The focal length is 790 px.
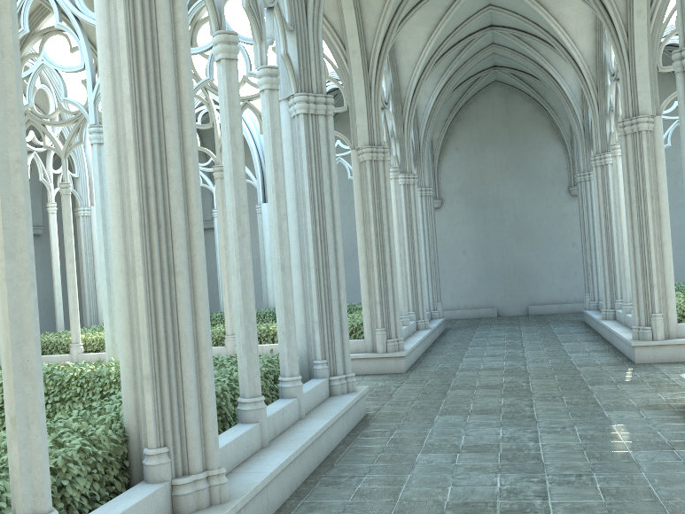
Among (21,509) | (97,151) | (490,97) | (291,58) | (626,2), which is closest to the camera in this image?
(21,509)

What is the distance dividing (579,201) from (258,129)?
9.73 m

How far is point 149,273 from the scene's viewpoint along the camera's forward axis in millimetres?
5079

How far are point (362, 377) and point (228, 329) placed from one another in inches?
116

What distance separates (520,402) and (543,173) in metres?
17.0

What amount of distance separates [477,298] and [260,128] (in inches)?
536

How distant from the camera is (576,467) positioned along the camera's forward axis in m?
6.95

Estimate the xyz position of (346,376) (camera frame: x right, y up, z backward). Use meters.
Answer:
(0.05, -1.48, -9.74)

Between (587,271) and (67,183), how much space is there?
44.3 ft

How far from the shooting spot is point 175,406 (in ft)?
16.8

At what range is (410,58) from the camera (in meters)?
18.2

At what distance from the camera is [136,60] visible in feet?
16.8

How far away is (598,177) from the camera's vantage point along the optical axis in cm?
1794

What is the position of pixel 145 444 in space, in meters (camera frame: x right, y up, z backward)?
(-1.30, -1.24, -5.12)

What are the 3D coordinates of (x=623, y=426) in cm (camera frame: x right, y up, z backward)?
(298, -181, -846)

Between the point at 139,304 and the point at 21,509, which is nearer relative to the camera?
the point at 21,509

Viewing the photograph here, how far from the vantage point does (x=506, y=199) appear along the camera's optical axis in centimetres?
2630

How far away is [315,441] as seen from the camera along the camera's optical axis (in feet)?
24.7

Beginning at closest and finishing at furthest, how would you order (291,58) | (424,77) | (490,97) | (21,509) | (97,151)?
1. (21,509)
2. (291,58)
3. (97,151)
4. (424,77)
5. (490,97)

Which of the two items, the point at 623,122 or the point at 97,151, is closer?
the point at 97,151

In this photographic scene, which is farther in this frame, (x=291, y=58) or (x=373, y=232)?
(x=373, y=232)

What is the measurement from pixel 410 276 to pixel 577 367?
19.9 feet

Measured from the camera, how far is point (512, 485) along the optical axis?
21.4ft
